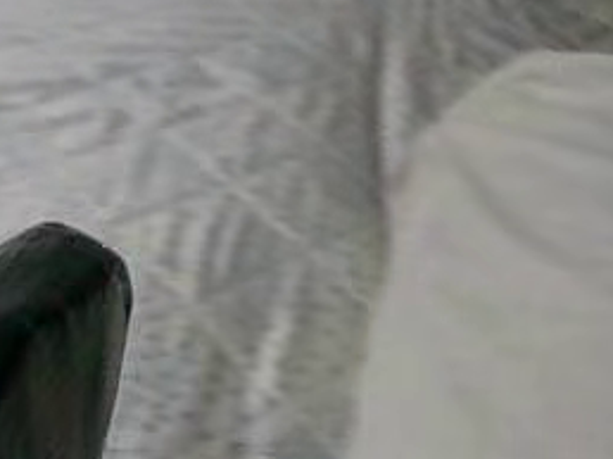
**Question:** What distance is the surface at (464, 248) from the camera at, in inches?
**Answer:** 19.3

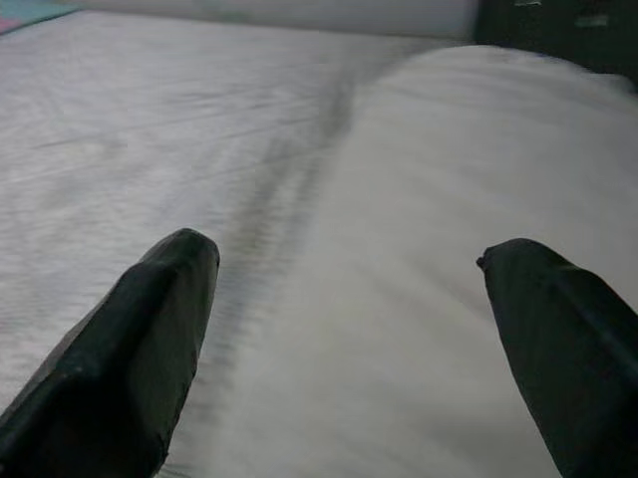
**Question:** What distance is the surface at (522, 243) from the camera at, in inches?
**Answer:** 3.6

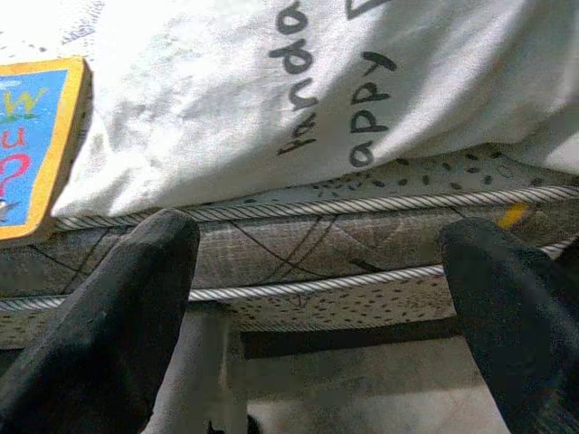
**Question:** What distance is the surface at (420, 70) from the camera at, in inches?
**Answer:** 7.4

